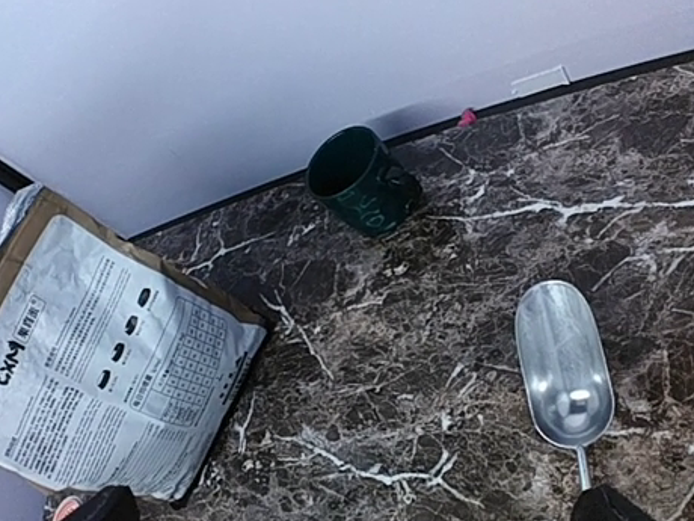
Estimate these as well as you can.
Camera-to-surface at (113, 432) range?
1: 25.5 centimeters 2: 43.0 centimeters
2: 43.0 centimeters
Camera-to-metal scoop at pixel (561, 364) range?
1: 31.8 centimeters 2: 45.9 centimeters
1: 31.8 centimeters
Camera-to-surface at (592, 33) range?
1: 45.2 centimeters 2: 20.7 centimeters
1: 45.2 centimeters
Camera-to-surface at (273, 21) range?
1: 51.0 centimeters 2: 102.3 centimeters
1: 51.0 centimeters
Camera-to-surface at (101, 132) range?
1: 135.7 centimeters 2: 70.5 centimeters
2: 70.5 centimeters
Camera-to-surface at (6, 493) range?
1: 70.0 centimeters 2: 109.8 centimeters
1: 70.0 centimeters
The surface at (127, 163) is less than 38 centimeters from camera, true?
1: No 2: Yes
1: No
